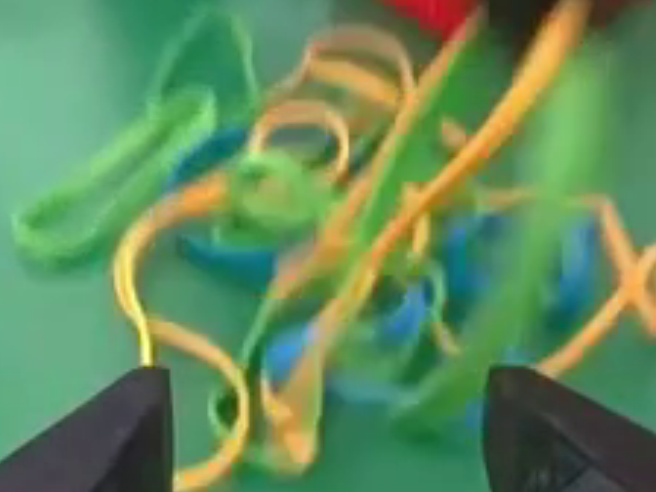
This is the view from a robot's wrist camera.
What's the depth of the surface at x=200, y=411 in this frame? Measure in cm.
21.7 cm

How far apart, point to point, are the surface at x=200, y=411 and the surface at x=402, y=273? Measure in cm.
5.9 cm

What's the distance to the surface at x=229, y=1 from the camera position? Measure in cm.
36.6 cm

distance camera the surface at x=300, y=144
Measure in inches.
10.9 in

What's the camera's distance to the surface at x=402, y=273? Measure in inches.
9.1 in

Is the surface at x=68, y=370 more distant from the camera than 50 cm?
no

